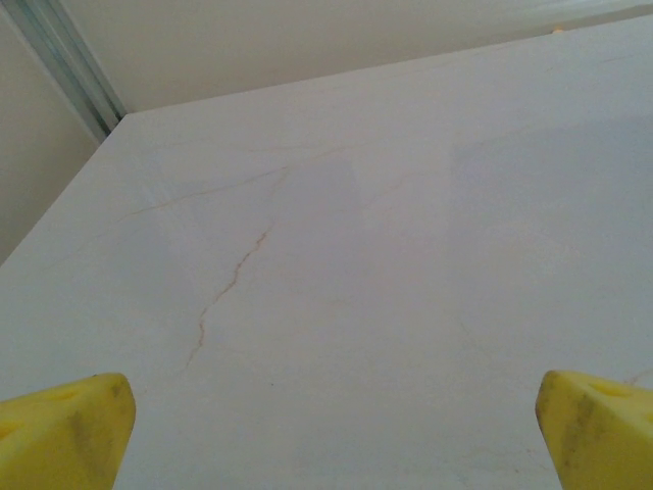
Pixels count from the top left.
> Measure the gap from the fingertips to the fine orange-brown crack seen at (230, 287).
14.5 centimetres
